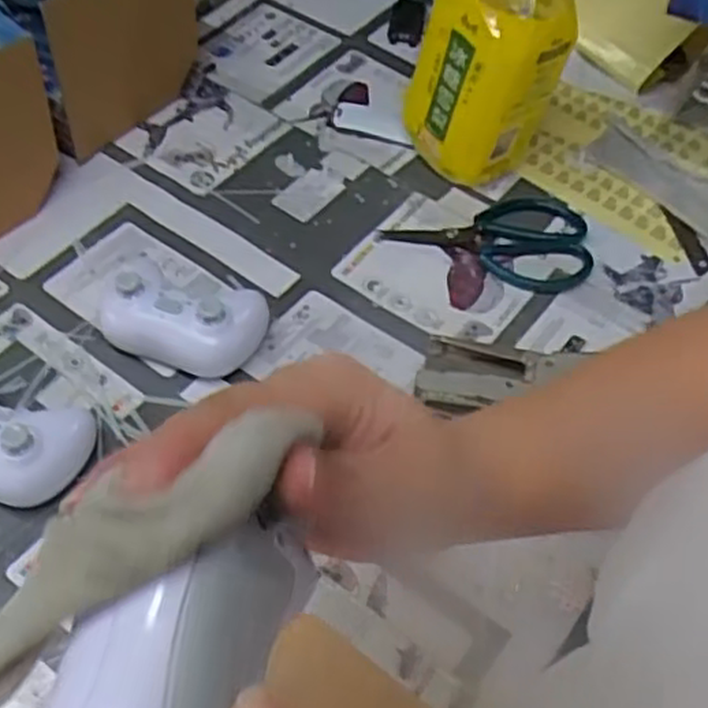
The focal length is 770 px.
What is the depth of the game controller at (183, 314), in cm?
52.7
